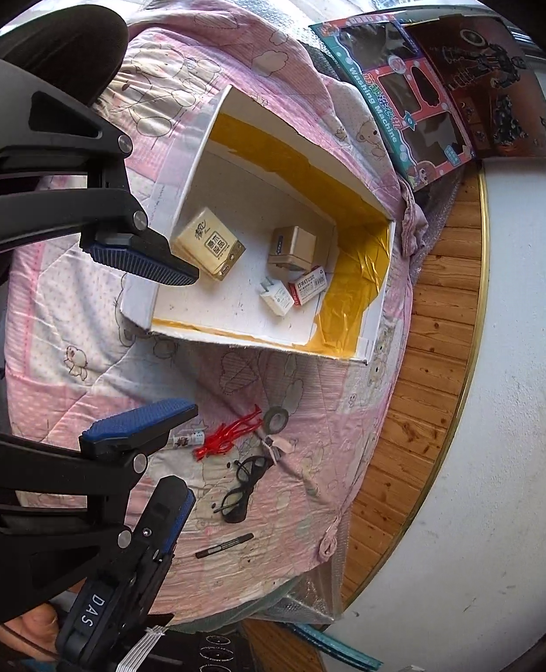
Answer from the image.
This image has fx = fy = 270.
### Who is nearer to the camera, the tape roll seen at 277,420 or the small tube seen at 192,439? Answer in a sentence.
Of the tape roll seen at 277,420 and the small tube seen at 192,439, the lower depth value goes to the small tube.

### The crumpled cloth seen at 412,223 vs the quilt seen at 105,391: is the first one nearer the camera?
no

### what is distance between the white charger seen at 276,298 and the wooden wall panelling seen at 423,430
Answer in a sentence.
distance from the white charger seen at 276,298 to the wooden wall panelling seen at 423,430 is roughly 57.0 cm

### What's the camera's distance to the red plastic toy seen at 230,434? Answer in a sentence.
The red plastic toy seen at 230,434 has a depth from the camera of 37.2 cm.

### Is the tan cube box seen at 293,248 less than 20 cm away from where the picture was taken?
no

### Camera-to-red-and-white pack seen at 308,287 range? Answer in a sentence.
Looking through the camera, the red-and-white pack seen at 308,287 is about 41.1 cm away.

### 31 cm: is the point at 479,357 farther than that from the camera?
yes

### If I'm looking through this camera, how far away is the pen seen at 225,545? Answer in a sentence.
From the viewpoint of this photo, the pen seen at 225,545 is 41.7 cm away.

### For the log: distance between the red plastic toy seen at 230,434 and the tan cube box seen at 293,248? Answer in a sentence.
A string stretched from the red plastic toy seen at 230,434 to the tan cube box seen at 293,248 would measure 27.4 cm.

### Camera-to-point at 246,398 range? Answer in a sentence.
The camera sees the point at 246,398 at a depth of 39.2 cm.

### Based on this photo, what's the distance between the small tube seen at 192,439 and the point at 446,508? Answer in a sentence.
The vector from the small tube seen at 192,439 to the point at 446,508 has a length of 69.9 cm.

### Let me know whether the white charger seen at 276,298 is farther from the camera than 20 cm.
yes

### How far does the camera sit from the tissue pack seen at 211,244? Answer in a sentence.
The camera is separated from the tissue pack seen at 211,244 by 28.3 cm.

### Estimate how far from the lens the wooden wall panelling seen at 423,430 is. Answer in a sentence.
Relative to the camera, the wooden wall panelling seen at 423,430 sits at a depth of 62.1 cm.

